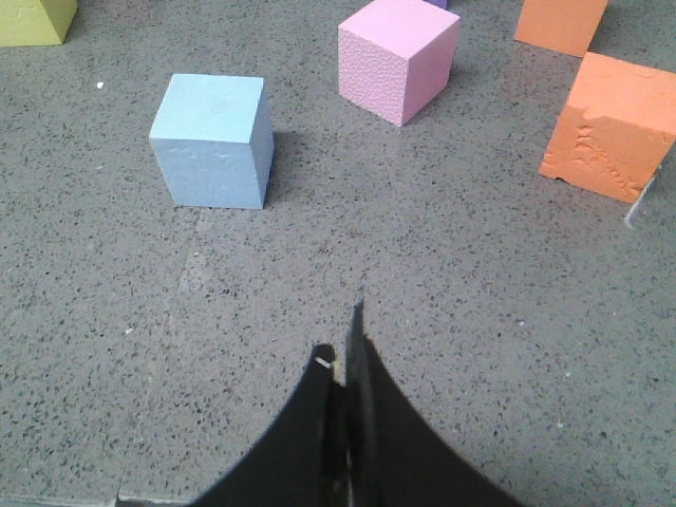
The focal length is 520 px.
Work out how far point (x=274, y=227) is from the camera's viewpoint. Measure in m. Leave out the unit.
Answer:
0.335
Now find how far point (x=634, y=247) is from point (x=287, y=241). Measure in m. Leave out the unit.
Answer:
0.213
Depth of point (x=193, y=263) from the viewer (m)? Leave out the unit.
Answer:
0.319
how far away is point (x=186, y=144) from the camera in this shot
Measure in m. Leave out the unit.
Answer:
0.300
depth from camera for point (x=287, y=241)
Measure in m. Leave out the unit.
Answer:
0.328
